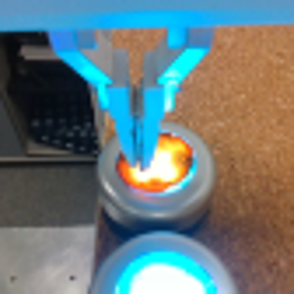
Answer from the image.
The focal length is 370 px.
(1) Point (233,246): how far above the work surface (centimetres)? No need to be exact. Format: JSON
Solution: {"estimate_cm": 0}
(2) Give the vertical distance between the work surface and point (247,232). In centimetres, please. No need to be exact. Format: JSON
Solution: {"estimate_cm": 0}
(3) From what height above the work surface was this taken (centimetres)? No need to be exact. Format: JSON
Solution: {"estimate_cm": 20}
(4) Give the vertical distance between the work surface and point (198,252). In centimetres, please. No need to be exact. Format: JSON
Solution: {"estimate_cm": 4}
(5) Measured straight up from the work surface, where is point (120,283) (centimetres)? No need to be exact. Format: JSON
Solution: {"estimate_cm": 4}
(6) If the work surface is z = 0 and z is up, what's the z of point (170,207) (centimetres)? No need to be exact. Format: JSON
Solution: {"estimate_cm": 4}
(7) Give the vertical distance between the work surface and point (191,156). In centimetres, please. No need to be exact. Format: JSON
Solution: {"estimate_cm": 4}
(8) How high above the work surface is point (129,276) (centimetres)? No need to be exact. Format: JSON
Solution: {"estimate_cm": 4}
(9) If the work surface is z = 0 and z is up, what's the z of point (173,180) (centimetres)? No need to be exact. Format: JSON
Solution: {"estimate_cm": 4}
